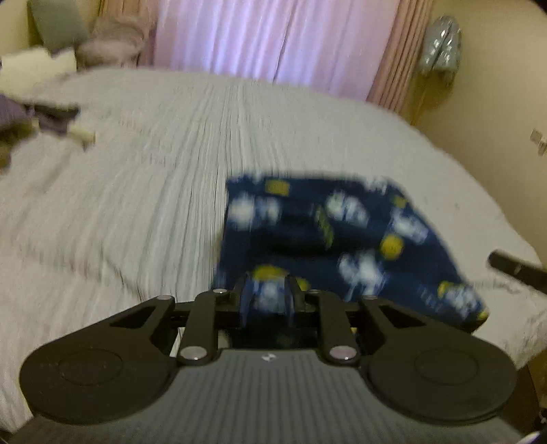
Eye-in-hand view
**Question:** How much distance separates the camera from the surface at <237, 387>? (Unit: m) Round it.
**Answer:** Approximately 0.05 m.

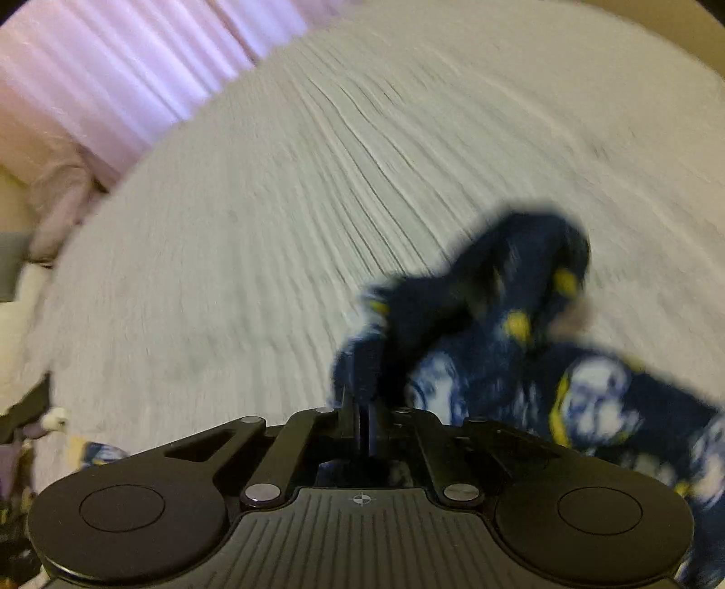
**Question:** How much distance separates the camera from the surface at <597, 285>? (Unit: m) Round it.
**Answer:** Approximately 0.22 m.

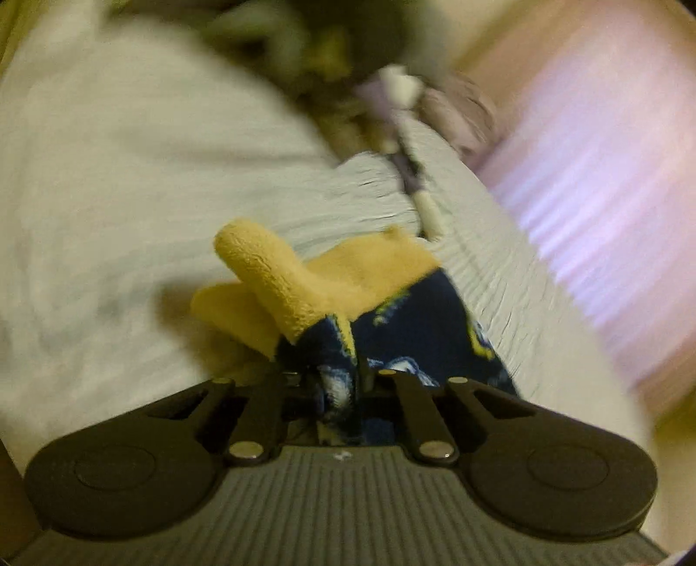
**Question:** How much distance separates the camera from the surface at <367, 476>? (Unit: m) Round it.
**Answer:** Approximately 0.06 m.

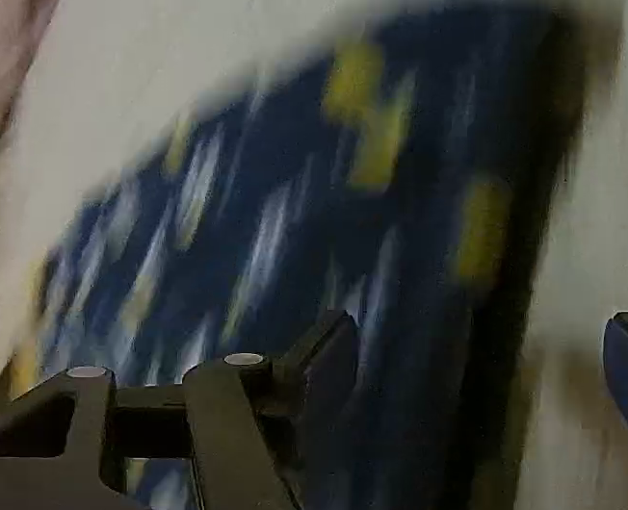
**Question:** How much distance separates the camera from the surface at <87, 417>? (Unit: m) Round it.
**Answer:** Approximately 0.09 m.

